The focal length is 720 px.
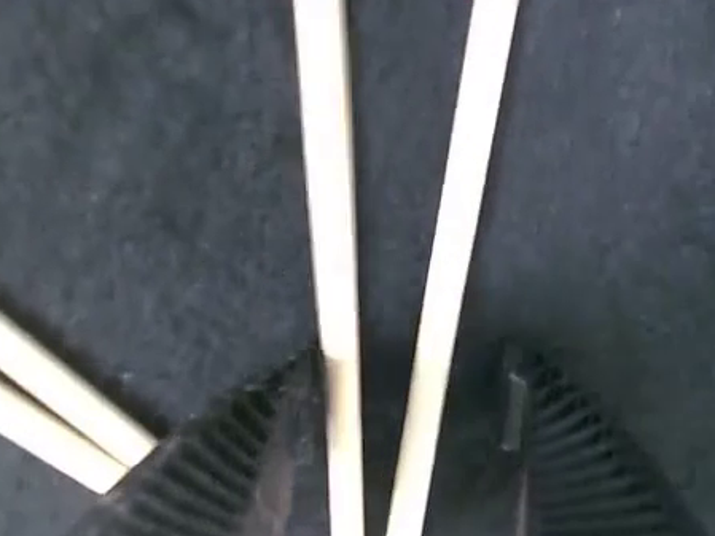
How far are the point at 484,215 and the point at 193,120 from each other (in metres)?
0.046

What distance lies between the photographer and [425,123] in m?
0.106

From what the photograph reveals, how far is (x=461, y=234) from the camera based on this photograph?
110mm

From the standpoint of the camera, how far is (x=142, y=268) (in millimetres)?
113

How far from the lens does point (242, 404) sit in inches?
4.24

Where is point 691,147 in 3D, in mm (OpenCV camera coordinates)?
(50, -18, 107)

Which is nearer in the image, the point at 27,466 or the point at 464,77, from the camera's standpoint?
the point at 464,77

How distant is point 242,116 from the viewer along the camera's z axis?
0.106 metres

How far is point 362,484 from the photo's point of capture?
12.4cm

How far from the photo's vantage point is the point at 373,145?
10.7 cm

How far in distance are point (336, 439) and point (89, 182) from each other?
5.6 cm

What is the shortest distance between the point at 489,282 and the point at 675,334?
0.032 metres

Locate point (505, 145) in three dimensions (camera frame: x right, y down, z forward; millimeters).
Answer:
(22, -18, 107)

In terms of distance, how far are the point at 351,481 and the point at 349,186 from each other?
1.99 inches

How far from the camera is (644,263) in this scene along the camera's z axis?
0.112 meters

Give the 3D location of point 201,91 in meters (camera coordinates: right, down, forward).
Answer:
(-0.022, -0.025, 0.105)

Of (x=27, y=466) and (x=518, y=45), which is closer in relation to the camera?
(x=518, y=45)

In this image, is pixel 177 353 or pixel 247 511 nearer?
pixel 247 511

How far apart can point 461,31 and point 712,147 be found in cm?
4.1

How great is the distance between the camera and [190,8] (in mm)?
102

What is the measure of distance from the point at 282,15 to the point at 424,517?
86 mm
